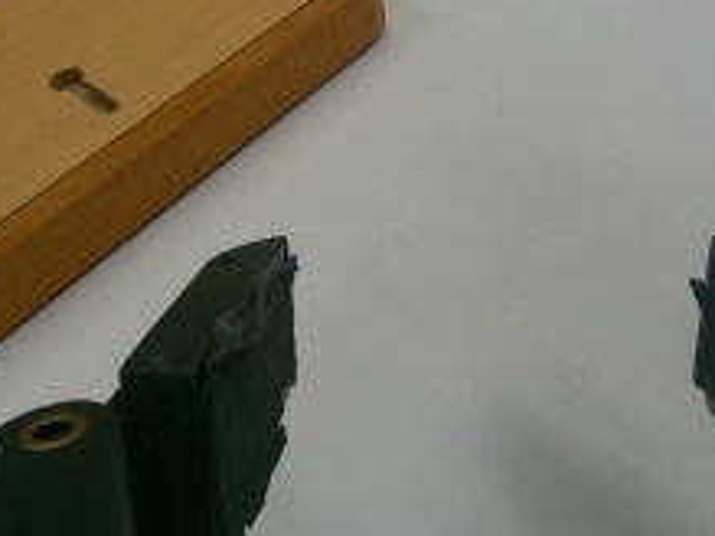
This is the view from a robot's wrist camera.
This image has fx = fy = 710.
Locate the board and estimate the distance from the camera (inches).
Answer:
24,102, 7.8 inches
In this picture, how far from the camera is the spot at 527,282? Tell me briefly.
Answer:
Estimated at 6.4 inches.
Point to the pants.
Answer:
I can't tell, because I don't see any pants.
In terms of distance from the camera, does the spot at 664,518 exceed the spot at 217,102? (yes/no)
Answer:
No.
